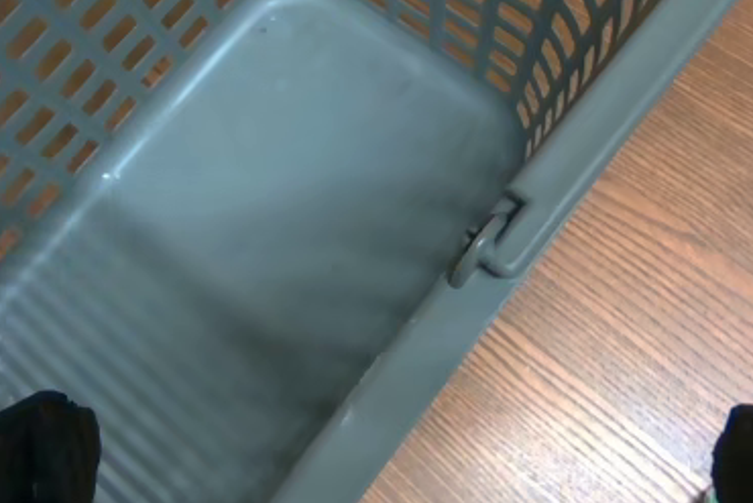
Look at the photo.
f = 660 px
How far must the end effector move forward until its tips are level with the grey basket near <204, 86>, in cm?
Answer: 37
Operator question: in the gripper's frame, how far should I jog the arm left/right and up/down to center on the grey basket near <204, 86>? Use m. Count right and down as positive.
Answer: [-0.13, 0.06]
